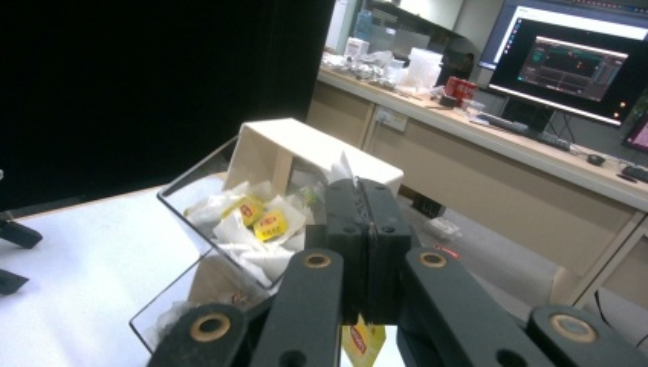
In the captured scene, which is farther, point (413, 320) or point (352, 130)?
point (352, 130)

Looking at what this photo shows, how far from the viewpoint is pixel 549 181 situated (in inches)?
52.14

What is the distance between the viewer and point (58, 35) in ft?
2.496

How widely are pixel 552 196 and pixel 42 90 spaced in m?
1.703

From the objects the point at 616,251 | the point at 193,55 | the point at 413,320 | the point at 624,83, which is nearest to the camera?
the point at 413,320

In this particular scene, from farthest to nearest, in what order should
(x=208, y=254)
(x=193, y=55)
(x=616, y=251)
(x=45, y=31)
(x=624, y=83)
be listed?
(x=624, y=83) > (x=616, y=251) > (x=193, y=55) > (x=45, y=31) > (x=208, y=254)

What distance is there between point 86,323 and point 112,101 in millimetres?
730

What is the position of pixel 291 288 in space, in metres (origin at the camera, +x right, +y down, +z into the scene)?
(-0.006, 0.019, 0.062)

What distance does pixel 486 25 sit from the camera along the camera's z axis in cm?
440.3

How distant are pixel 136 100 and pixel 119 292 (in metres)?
0.717

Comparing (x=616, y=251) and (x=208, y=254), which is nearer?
(x=208, y=254)

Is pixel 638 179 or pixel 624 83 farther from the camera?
pixel 624 83

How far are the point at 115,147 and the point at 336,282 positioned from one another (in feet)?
3.612

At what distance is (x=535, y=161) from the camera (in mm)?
1318

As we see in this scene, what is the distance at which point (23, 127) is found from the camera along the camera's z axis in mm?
788

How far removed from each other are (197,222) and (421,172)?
4.955ft

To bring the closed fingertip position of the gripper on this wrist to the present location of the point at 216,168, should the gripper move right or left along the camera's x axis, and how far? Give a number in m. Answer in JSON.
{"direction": "left", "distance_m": 0.103}

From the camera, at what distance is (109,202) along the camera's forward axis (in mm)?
549

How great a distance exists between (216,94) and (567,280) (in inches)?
68.90

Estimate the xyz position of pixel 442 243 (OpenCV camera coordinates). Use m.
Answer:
(0.690, 0.351, 1.923)

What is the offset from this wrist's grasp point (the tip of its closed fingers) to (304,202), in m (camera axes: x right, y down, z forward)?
(-0.027, 0.012, 0.206)

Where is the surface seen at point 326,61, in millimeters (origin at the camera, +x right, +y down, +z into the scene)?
(16, -693, 1897)

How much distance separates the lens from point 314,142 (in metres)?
0.296

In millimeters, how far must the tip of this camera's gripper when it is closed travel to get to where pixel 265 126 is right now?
212

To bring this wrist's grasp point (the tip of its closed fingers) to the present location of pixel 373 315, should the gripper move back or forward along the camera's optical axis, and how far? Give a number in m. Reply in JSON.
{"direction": "back", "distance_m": 0.031}

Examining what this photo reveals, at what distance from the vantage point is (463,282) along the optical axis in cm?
6.3

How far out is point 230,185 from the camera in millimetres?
309
